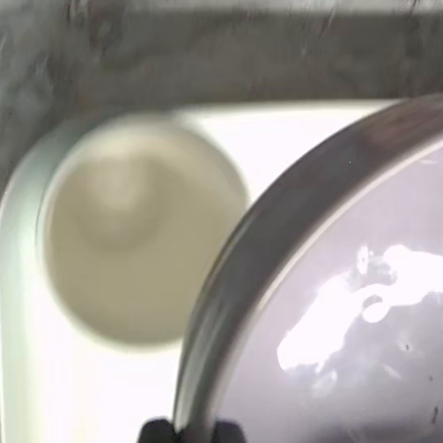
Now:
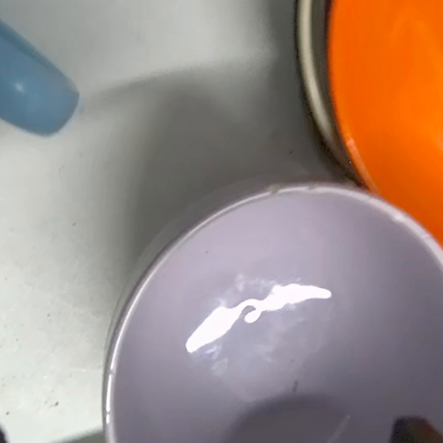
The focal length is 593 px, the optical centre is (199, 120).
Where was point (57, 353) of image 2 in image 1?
out of view
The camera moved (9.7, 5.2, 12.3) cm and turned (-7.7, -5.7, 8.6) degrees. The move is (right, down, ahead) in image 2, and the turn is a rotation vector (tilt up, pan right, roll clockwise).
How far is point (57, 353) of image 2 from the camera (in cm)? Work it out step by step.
Match in image 1: out of view, so can't triangulate
Depth ≈ 22.5 cm
